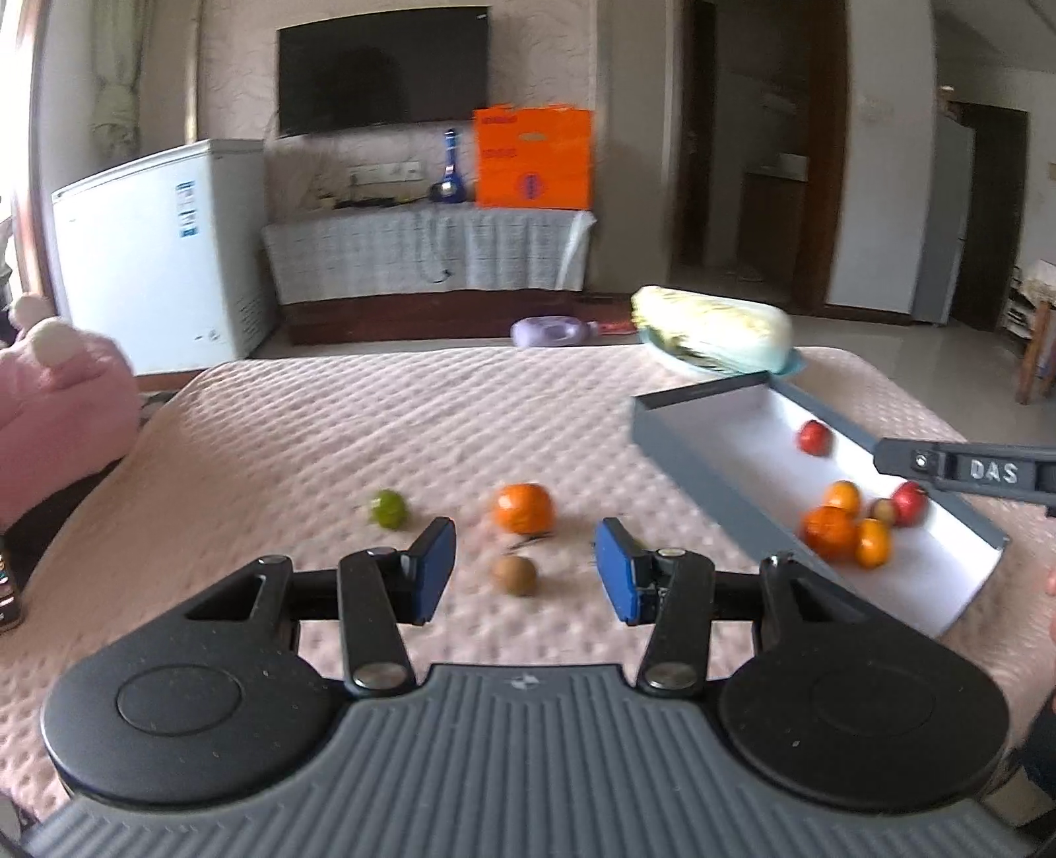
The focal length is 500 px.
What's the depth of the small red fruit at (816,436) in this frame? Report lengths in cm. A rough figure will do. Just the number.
39

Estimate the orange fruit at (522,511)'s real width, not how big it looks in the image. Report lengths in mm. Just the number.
40

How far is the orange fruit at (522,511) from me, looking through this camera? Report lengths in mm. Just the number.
309

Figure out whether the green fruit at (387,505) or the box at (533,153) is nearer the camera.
green fruit

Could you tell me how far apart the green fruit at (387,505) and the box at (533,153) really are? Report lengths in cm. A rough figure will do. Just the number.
160

